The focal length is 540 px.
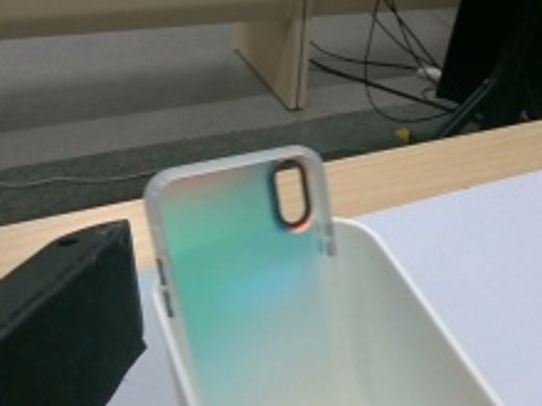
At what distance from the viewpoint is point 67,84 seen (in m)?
1.878

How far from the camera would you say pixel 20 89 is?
6.026 feet

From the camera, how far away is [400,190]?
449 millimetres

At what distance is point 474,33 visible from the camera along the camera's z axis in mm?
1396

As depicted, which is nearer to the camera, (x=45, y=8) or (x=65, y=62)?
(x=45, y=8)

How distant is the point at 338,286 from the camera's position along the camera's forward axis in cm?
25.3

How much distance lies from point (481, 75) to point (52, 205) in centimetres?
119.9

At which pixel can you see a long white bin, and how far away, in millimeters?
(405, 382), 224 millimeters

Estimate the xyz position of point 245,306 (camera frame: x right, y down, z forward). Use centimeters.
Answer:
(-1.0, 4.5, 23.5)

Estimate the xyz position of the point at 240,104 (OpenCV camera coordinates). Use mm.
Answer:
(-96, -331, 1826)

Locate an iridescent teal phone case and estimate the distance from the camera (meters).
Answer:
(250, 313), 0.237 meters

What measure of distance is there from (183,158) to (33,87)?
2.104 feet

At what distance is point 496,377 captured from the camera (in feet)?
0.943

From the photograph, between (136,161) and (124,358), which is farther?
(136,161)

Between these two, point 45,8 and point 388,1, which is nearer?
point 45,8

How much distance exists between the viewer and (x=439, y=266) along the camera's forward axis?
1.157 ft

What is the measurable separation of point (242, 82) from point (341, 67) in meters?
0.412

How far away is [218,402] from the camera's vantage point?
240mm

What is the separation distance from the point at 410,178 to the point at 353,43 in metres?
1.745
